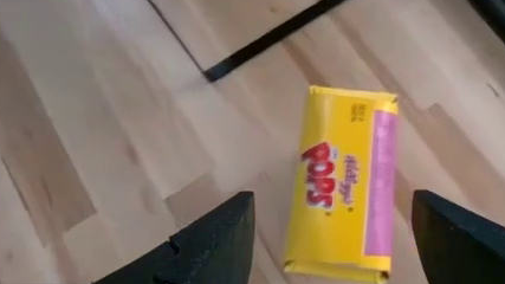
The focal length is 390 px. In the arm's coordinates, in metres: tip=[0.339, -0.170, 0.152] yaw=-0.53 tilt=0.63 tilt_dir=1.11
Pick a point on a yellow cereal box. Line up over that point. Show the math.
Yellow cereal box: pixel (343, 202)
Going straight down, the gripper lands at: (335, 215)
Offset right in the picture ~ 0.003 m
Offset up in the picture ~ 0.005 m
Picture right, in the arm's axes = (cos(yaw), sin(yaw)) = (cos(-0.53), sin(-0.53)) = (0.863, -0.506)
Picture up, in the arm's axes = (-sin(yaw), cos(yaw)) = (0.506, 0.863)
Move = offset right * picture right + offset up * picture up = 0.003 * (0.863, -0.506) + 0.005 * (0.506, 0.863) = (0.005, 0.003) m
Goal = tip + move = (0.339, -0.170) + (0.005, 0.003) = (0.344, -0.167) m
Length of the move = sqrt(0.005**2 + 0.003**2) = 0.006 m
Lined up before the move (within 0.02 m)? 0.006 < 0.02, so yes
